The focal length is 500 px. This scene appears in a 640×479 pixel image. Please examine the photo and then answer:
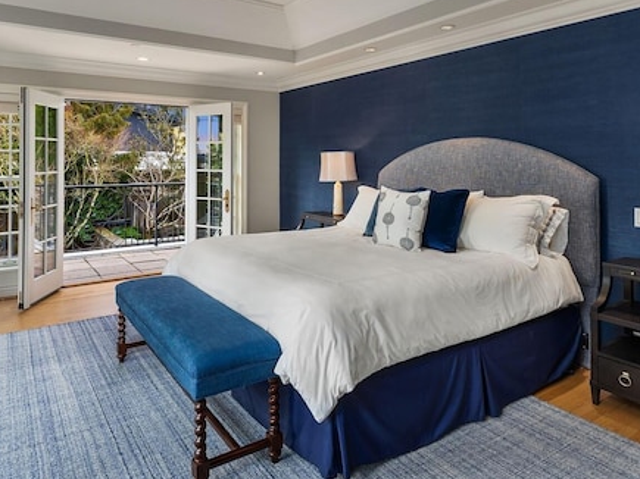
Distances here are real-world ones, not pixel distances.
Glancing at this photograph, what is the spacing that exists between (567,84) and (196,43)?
326 centimetres

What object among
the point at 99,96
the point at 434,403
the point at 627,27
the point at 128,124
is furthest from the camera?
the point at 128,124

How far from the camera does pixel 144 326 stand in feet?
9.01

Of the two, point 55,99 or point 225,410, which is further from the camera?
point 55,99

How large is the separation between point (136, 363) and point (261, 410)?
129 centimetres

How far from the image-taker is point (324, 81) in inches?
230

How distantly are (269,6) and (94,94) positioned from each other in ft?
7.35

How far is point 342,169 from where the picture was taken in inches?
208

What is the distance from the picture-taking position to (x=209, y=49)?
4.75 m

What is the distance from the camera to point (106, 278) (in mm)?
6054

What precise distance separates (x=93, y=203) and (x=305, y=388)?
7.07 metres

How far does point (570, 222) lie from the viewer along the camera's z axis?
345 centimetres

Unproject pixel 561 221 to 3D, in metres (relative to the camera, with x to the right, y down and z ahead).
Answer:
(1.65, -0.13, 3.41)

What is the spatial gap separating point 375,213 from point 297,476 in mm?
2190

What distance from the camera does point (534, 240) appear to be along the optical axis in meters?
3.28

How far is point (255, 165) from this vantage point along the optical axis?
21.5ft

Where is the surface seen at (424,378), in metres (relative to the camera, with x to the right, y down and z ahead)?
(0.53, 0.70, 2.53)

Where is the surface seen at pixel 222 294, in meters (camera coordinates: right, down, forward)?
(-0.56, 0.32, 2.86)

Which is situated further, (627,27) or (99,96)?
(99,96)

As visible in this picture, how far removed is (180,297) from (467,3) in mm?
2799

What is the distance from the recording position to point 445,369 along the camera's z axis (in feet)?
8.58

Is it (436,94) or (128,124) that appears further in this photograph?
(128,124)

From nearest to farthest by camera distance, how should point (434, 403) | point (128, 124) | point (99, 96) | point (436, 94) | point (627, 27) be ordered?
point (434, 403) → point (627, 27) → point (436, 94) → point (99, 96) → point (128, 124)
